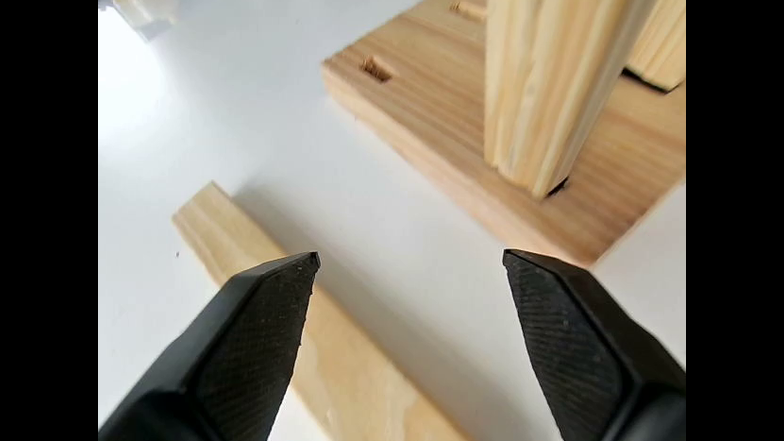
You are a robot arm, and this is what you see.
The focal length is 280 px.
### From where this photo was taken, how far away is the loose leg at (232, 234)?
around 177 millimeters

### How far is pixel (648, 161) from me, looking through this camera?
around 133 millimeters

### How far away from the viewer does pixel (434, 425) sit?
around 105 millimeters

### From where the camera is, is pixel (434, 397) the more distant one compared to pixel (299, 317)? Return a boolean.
true

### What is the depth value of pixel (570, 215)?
around 127 millimeters

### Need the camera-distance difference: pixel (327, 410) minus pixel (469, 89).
around -70 millimeters

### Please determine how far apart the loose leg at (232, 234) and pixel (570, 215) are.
around 184 millimeters

